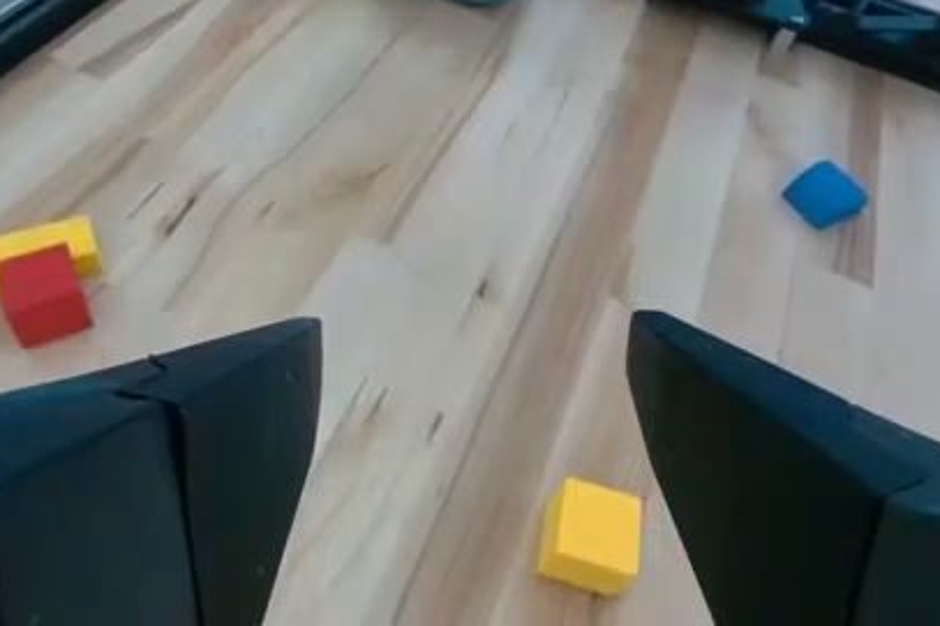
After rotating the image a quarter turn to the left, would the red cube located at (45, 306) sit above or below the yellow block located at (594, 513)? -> Below.
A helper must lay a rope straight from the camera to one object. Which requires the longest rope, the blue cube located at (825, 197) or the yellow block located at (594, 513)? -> The blue cube.
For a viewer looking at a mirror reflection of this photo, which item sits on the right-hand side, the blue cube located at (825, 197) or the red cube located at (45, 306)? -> The red cube.
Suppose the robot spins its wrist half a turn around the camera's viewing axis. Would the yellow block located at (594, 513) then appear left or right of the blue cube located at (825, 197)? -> Right.
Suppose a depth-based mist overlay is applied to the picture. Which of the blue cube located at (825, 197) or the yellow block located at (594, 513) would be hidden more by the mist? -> The blue cube.
